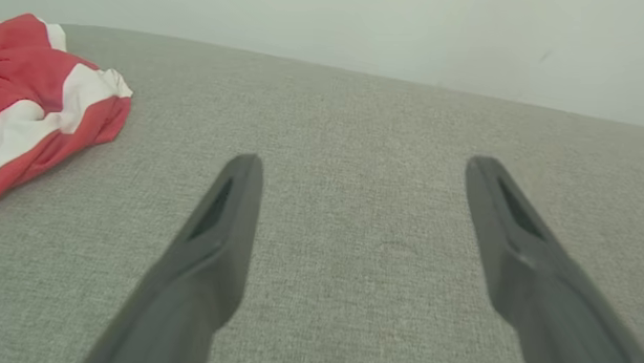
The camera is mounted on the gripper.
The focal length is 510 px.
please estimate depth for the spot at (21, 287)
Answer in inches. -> It's 8.9 inches away.
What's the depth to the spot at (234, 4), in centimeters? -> The depth is 62.4 centimeters.
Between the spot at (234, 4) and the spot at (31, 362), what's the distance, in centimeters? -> Close to 51.2 centimeters.
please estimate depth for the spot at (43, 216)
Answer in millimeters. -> 258 millimeters from the camera.
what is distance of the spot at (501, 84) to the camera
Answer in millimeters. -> The depth is 649 millimeters.
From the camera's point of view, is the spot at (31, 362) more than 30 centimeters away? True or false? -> false
